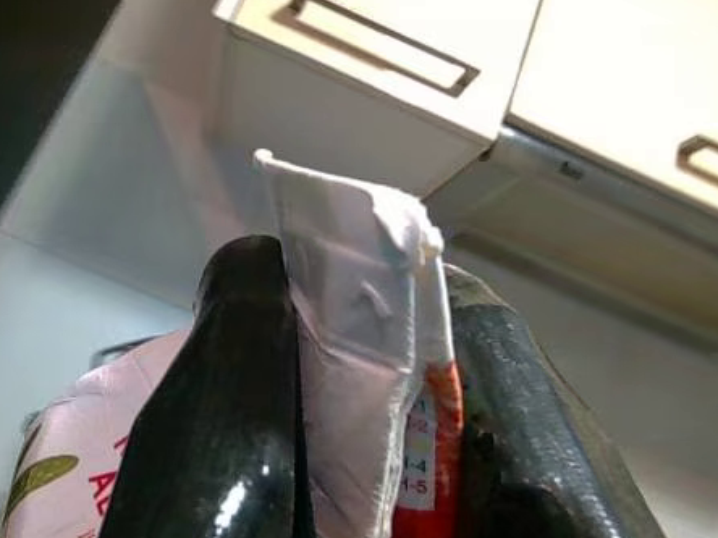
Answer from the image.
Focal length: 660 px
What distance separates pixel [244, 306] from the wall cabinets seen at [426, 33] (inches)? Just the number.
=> 24.7
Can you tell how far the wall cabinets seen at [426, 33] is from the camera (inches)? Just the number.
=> 25.3
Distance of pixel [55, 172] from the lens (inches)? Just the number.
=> 33.1
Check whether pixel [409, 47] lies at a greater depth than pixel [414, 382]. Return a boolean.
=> True
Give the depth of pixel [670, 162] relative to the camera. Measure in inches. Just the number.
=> 27.0
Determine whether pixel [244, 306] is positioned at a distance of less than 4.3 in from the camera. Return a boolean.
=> True
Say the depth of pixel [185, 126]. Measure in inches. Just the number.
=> 35.2
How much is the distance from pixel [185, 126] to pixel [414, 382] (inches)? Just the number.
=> 35.2
